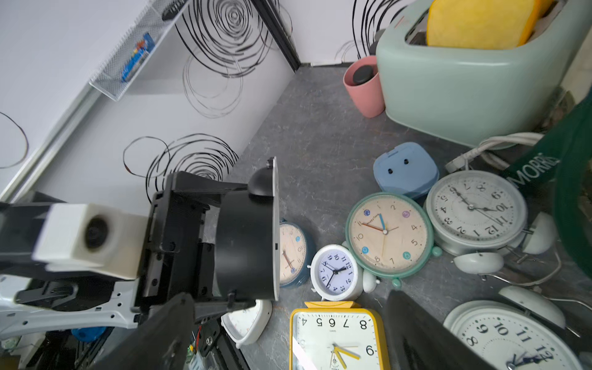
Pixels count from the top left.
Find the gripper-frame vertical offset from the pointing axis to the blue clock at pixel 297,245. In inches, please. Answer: 8 inches down
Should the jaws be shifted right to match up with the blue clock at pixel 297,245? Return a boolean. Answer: True
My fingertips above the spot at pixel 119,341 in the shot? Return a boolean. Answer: True
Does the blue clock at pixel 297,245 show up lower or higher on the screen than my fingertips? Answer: Higher
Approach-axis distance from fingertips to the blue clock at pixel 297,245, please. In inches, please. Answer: 10 inches
